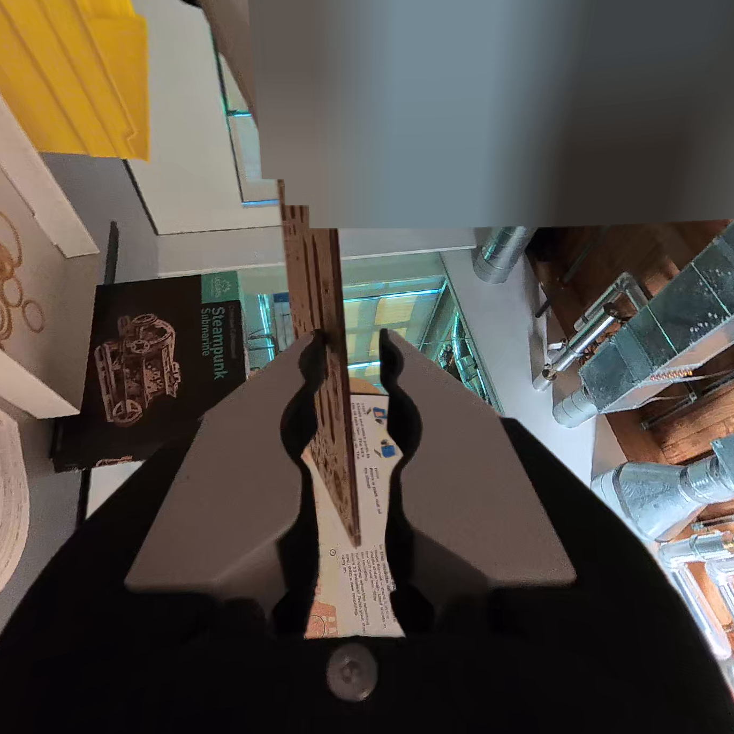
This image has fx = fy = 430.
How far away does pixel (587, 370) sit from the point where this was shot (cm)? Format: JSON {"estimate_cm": 273.1}
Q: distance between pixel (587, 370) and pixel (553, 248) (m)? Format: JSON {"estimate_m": 1.679}
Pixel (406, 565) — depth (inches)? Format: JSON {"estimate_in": 2.9}
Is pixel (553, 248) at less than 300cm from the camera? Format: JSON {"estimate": false}
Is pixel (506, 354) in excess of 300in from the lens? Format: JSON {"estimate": false}
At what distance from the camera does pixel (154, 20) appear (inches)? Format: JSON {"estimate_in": 90.6}
